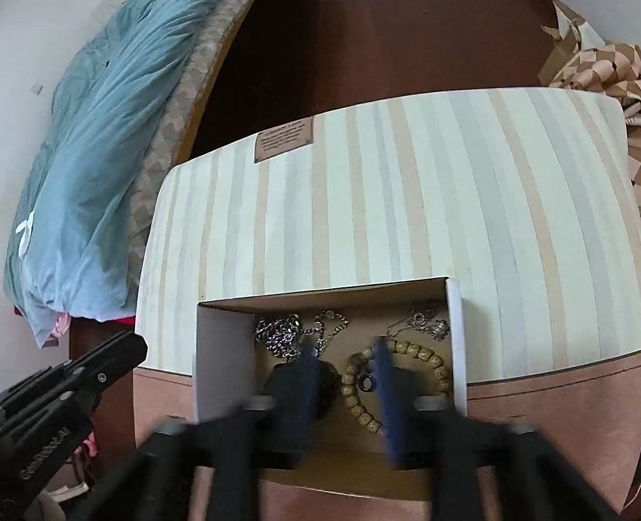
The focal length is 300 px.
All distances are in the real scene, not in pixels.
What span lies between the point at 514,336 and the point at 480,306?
0.110 ft

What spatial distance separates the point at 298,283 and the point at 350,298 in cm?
8.5

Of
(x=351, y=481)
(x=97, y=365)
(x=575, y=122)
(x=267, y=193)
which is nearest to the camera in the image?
(x=97, y=365)

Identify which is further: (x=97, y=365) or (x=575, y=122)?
(x=575, y=122)

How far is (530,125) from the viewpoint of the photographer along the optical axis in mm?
195

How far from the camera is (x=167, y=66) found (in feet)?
1.538

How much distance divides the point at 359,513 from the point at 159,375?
0.915 ft

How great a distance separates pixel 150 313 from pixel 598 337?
47.1cm

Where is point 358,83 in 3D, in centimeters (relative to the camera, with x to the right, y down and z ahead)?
(11.7, -59.5, 88.6)

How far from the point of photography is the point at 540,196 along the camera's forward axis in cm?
18.2

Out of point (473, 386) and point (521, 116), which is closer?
point (473, 386)

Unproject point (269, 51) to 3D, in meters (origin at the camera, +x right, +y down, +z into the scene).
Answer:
(-0.266, -1.004, 1.189)

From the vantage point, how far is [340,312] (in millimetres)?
231

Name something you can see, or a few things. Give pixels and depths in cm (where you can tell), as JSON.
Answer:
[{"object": "blue duvet", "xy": [115, 131], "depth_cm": 38.9}, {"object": "small black ring", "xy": [368, 381]}, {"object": "wooden bead bracelet", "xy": [425, 357]}, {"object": "open white cardboard box", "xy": [223, 361], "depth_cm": 22.2}, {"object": "brown label", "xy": [285, 138], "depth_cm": 31.0}]

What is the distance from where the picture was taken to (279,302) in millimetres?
201

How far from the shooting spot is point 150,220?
1.566 ft

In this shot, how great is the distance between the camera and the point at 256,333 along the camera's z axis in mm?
258

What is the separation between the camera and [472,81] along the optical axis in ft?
2.318
